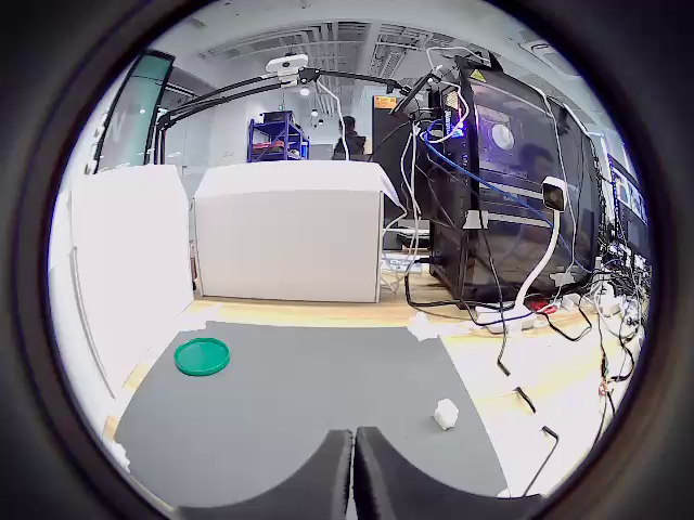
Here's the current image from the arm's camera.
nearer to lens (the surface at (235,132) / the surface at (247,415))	surface at (247,415)
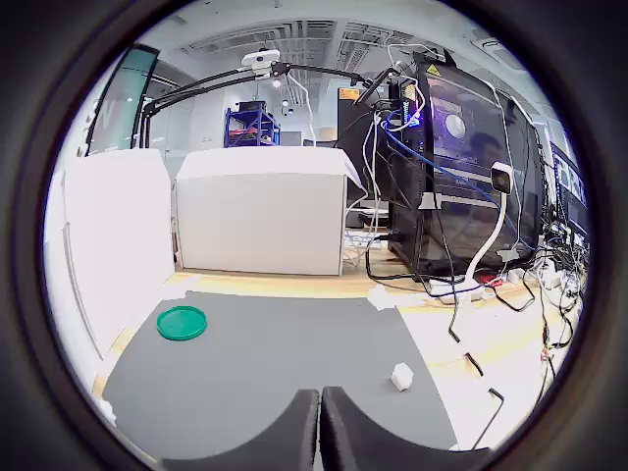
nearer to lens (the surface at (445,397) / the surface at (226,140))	surface at (445,397)
